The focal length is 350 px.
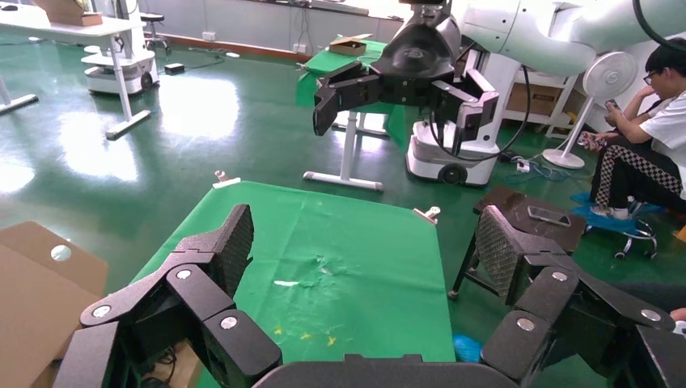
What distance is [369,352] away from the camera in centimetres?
56.4

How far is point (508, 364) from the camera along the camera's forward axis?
0.241ft

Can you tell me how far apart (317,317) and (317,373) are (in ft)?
1.882

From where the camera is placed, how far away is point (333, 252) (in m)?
0.759

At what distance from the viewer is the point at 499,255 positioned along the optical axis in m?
0.134

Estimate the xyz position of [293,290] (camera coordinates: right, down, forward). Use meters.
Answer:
(-0.095, 0.174, 0.663)

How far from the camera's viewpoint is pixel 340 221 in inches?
33.42

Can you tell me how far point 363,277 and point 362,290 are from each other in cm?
3.3

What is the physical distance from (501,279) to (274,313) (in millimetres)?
544

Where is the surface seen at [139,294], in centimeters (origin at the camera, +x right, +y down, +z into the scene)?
(-5.7, 2.7, 9.8)

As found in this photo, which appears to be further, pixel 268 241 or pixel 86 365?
pixel 268 241

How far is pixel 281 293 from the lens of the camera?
65.4cm

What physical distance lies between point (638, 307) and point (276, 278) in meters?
0.641

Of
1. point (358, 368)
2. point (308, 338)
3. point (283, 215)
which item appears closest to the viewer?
point (358, 368)

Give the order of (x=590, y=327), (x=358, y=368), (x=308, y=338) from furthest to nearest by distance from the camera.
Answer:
1. (x=308, y=338)
2. (x=590, y=327)
3. (x=358, y=368)

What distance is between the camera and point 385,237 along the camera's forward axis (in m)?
0.812

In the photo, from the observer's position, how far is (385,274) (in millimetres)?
714

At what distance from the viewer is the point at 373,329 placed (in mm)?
602

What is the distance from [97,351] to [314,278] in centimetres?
62.8

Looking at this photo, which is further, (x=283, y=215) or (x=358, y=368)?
(x=283, y=215)

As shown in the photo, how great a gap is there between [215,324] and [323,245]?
2.284 feet

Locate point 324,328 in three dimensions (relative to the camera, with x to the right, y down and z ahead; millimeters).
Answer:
(-32, 222, 597)
